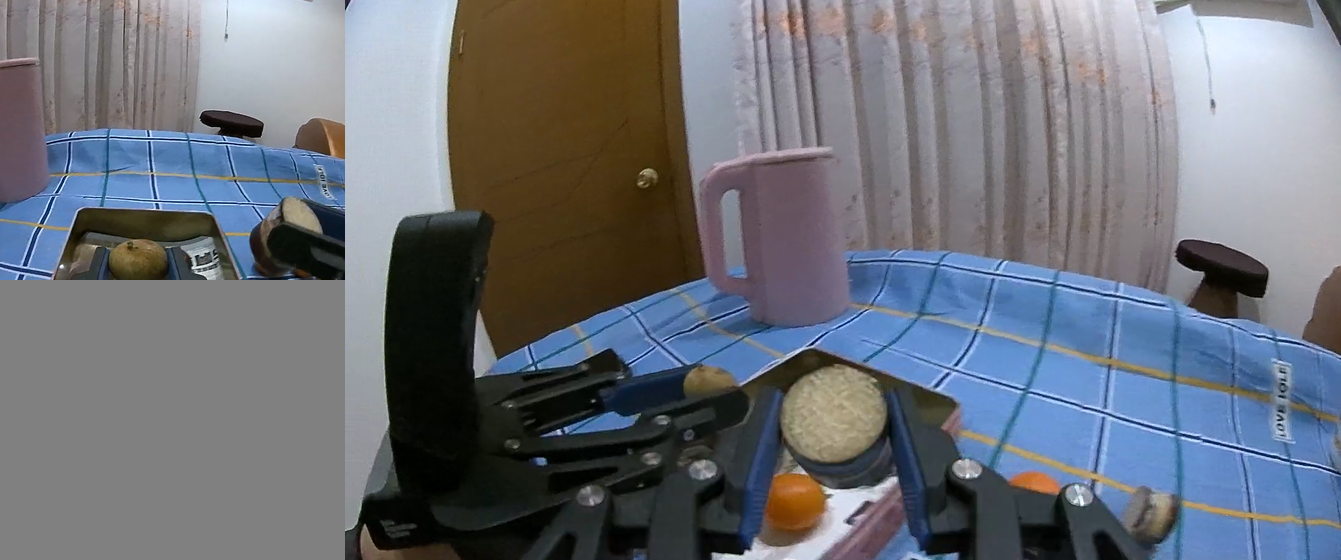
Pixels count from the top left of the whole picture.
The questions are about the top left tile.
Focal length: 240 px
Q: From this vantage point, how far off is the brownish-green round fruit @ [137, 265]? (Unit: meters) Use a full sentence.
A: The distance between the lens and the brownish-green round fruit @ [137, 265] is 0.095 m.
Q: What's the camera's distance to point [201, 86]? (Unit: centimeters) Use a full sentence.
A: In camera coordinates, point [201, 86] has a depth of 276.2 cm.
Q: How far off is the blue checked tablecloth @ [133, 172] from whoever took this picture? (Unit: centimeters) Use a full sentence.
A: Measured from the camera, the blue checked tablecloth @ [133, 172] is 42.1 cm away.
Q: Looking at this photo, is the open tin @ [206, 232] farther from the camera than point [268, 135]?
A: No
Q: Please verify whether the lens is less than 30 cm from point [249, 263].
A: Yes
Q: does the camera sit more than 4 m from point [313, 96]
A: No
